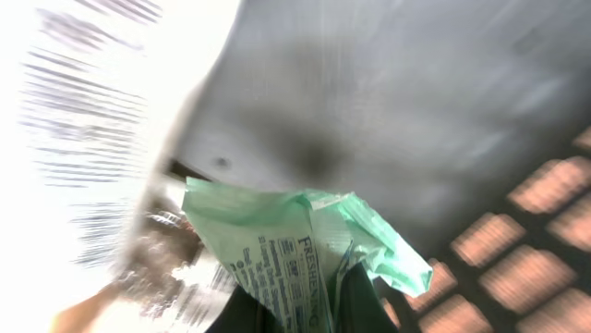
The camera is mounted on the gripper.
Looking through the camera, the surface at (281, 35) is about 14 cm away.
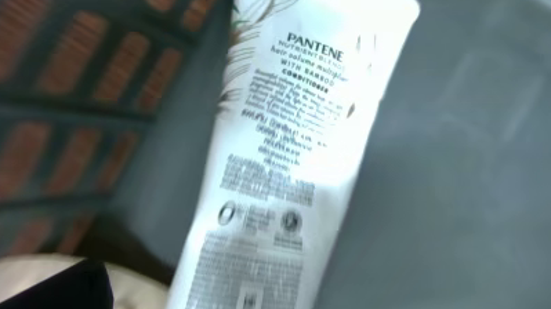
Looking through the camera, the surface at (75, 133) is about 16 cm away.
